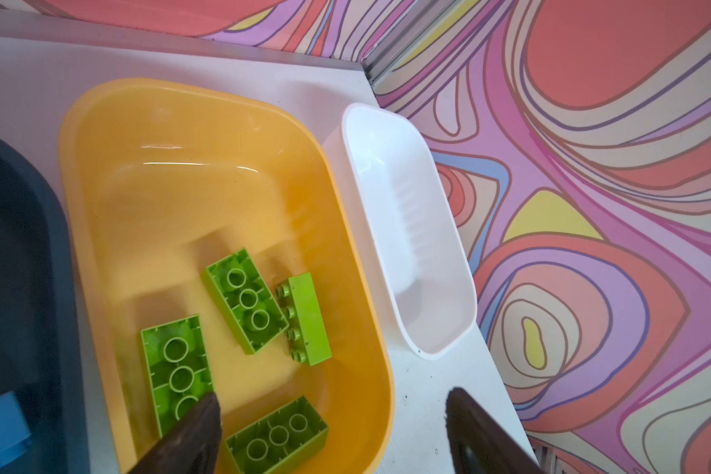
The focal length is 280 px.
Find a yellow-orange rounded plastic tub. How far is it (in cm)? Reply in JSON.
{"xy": [197, 174], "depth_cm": 22.1}
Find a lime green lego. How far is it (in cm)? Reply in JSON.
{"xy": [269, 448], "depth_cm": 18.2}
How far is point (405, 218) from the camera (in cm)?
39.2
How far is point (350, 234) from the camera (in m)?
0.224
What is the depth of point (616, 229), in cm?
36.8
